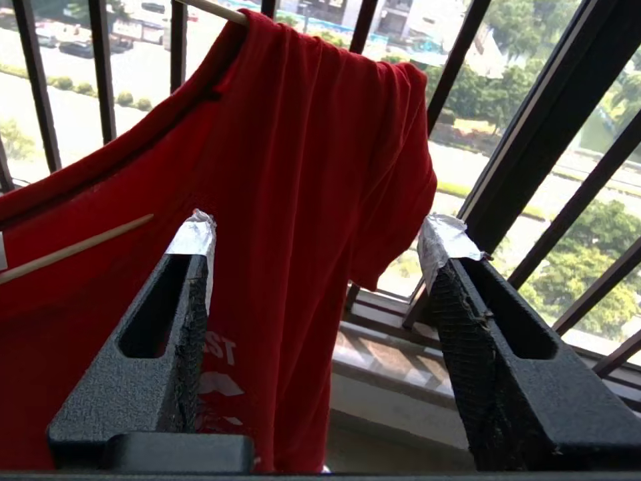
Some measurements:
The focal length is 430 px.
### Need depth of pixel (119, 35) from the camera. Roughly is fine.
~564 millimeters.

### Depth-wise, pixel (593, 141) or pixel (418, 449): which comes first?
Pixel (593, 141).

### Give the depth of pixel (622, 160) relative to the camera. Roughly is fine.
~547 millimeters.

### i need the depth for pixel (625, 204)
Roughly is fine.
~585 millimeters.

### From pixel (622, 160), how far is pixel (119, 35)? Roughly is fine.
~645 millimeters.

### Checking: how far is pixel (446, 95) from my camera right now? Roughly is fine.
~519 millimeters.

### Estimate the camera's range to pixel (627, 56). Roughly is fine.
~463 millimeters.

